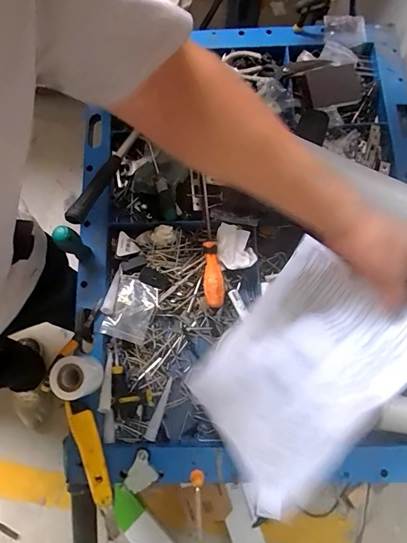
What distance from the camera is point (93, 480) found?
53.4 centimetres

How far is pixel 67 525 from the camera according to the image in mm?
1243

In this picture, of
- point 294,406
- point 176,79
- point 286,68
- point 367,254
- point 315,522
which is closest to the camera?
point 176,79

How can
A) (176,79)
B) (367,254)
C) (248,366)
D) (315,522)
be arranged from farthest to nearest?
(315,522)
(248,366)
(367,254)
(176,79)

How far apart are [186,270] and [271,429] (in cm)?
26.8

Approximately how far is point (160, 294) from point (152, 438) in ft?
0.724

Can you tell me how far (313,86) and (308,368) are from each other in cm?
50.0

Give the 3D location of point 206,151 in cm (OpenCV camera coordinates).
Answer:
(0.2, -12.2, 38.1)

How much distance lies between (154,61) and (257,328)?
0.404m

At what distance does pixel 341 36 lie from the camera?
2.317ft

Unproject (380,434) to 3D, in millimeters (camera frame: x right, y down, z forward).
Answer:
(261, 241, 595)

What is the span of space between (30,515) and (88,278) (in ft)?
3.526

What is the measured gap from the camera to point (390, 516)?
1.276m

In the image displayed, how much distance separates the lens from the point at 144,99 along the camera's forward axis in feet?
1.175

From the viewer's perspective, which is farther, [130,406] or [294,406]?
[130,406]

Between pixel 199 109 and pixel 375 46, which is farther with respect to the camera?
pixel 375 46

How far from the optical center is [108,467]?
56.0 centimetres

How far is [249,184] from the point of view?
0.398 m

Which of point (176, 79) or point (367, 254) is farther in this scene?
point (367, 254)

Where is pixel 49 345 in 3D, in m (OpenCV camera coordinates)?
(-0.534, 0.257, 1.300)

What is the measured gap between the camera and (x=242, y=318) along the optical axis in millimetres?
595

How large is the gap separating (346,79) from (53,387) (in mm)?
712

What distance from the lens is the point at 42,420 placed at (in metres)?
1.243
